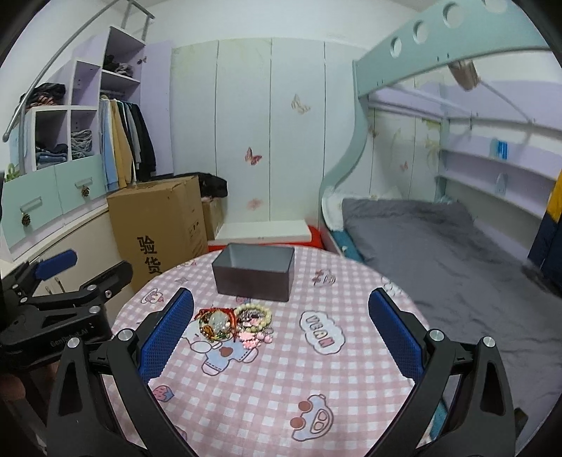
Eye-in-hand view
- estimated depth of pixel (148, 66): 105.0 cm.
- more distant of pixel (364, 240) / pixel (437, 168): Pixel (437, 168).
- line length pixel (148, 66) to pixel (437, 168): 254.0 cm.
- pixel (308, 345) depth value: 28.4 cm.
